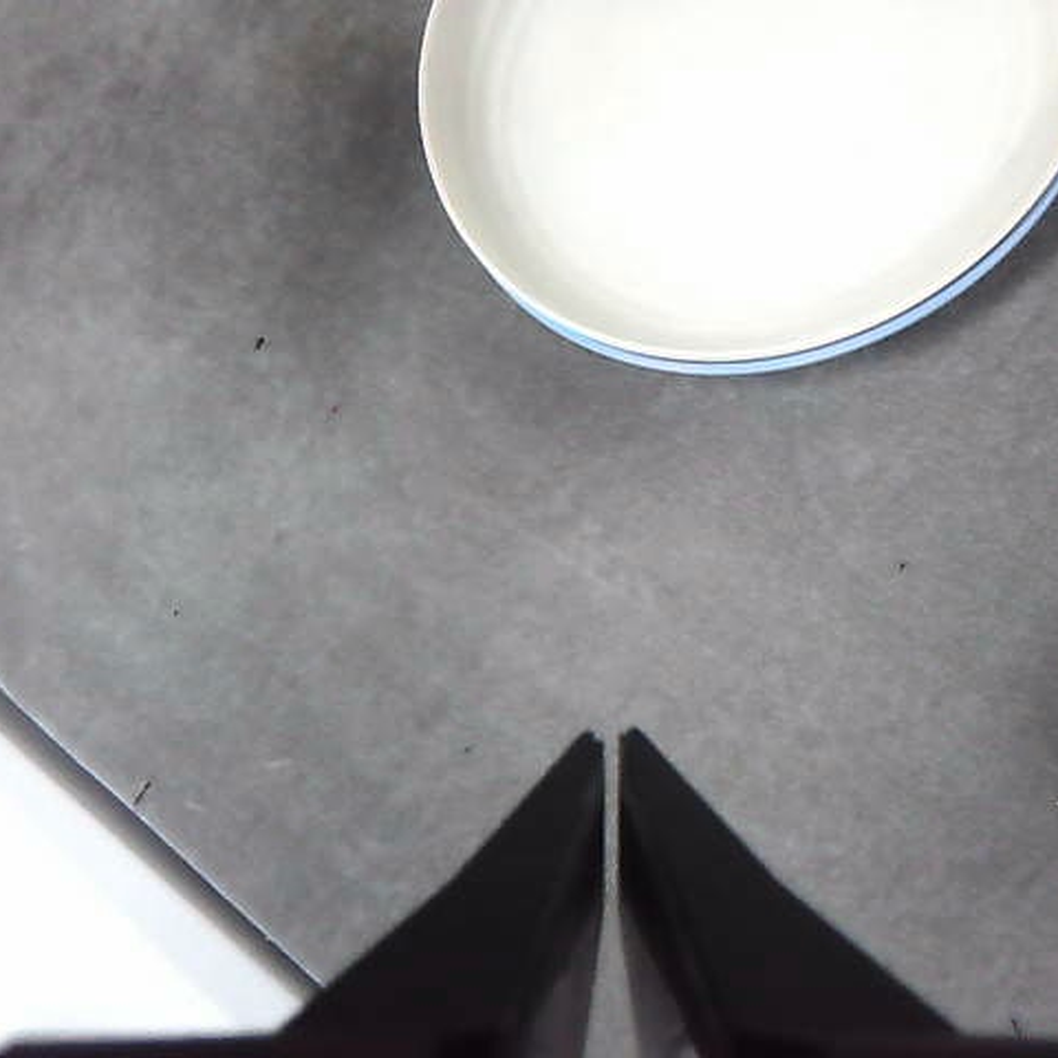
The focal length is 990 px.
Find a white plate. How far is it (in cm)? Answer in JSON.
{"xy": [708, 186], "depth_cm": 31.2}
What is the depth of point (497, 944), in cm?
7.6
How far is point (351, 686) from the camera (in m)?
0.315
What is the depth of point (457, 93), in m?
0.327
